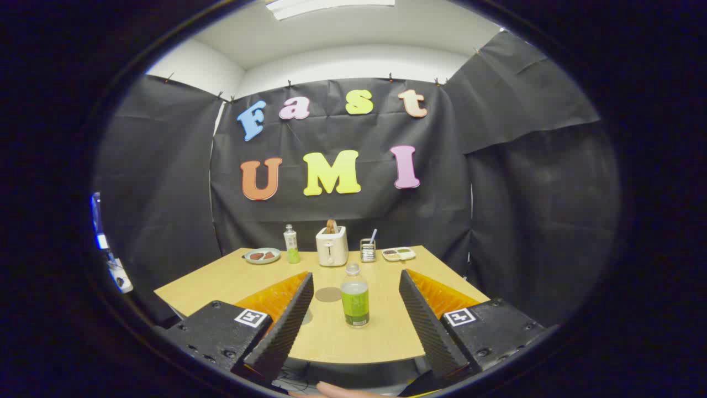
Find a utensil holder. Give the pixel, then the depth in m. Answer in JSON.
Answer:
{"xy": [368, 249], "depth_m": 0.800}

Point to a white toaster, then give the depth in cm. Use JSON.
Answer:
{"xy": [332, 246], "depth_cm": 72.9}

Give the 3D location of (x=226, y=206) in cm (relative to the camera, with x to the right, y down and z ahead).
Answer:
(-93.8, 3.1, 100.4)

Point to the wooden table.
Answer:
(381, 337)

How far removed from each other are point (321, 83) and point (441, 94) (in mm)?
935

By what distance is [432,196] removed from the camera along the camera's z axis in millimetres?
1035

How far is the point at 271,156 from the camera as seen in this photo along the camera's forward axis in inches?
41.30

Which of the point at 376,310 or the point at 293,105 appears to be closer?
the point at 376,310

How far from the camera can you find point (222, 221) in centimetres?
101.1

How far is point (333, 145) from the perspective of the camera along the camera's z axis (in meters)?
1.058

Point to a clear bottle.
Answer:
[354, 298]

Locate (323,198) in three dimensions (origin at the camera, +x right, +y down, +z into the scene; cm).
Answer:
(-20.8, -3.1, 104.2)

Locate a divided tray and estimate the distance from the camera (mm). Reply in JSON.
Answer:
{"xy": [399, 253], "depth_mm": 814}

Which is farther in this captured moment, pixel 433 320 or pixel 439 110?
pixel 439 110

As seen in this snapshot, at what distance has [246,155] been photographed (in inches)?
41.11

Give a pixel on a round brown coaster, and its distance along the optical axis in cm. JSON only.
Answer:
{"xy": [328, 293], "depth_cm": 50.0}

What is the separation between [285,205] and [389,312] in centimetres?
89.9

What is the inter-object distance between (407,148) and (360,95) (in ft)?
1.878

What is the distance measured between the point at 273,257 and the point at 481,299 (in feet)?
2.989

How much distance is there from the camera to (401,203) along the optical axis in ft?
3.411

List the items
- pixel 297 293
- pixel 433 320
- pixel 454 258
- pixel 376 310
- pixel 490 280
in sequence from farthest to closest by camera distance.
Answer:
pixel 454 258 → pixel 490 280 → pixel 376 310 → pixel 297 293 → pixel 433 320

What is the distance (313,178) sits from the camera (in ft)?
3.439

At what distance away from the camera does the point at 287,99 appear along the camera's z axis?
41.74 inches
